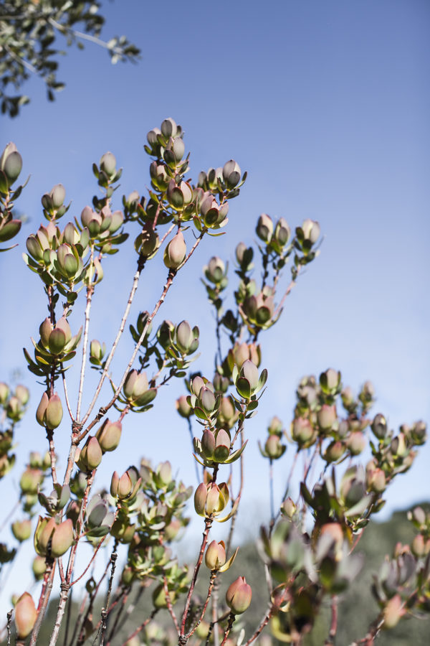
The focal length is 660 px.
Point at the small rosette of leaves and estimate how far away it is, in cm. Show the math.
Pixel: (53, 347)
Edges: (33, 372), (69, 325)
Apparent span = sqrt((69 - 33)**2 + (372 - 325)**2) = 59 px
True span ~ 4.7 cm
Distance = focal length * true span / apparent span = 660 * 4.7 / 59 = 52.6 cm
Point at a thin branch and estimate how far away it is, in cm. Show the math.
Pixel: (86, 334)
Edges: (77, 419), (93, 245)
Apparent span = sqrt((93 - 77)**2 + (419 - 245)**2) = 175 px
True span ~ 16.0 cm
Distance = focal length * true span / apparent span = 660 * 16.0 / 175 = 60.3 cm
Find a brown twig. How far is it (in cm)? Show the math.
Pixel: (196, 570)
Edges: (181, 635), (210, 516)
Apparent span = sqrt((210 - 181)**2 + (635 - 516)**2) = 122 px
True span ~ 9.1 cm
Distance = focal length * true span / apparent span = 660 * 9.1 / 122 = 49.2 cm
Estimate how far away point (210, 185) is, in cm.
66.0
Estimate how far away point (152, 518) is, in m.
0.657
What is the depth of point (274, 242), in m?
0.807
